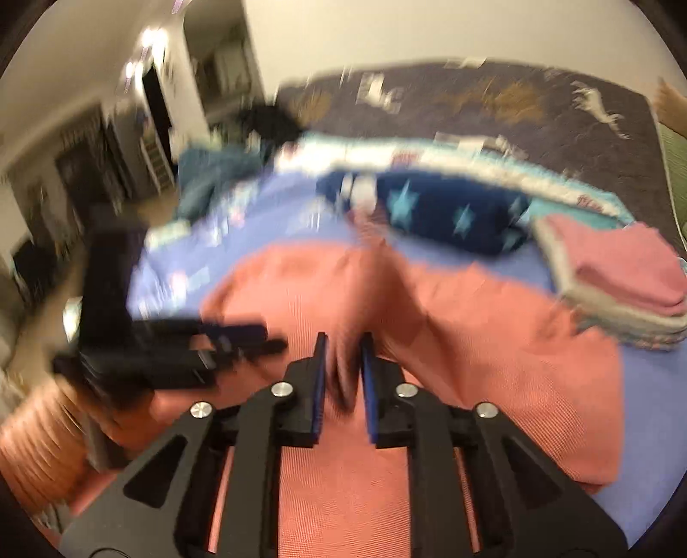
Query: In this picture, how far from the camera is the spot at pixel 390,61? Use centimetres. Tell me briefly.
Result: Roughly 96.6 centimeters from the viewpoint.
Query: Camera-to-spot at pixel 310,87 range? Use centimetres. Answer in a sentence.
Result: The spot at pixel 310,87 sits about 114.8 centimeters away.
Query: How much more remote from the camera is the spot at pixel 496,153 than the spot at pixel 540,258? Use centimetres. Answer in a sentence.
Result: Depth difference is 35.5 centimeters.
Query: what depth is the spot at pixel 414,159 at
Use centimetres. Answer in a sentence.
Result: The depth is 68.1 centimeters.
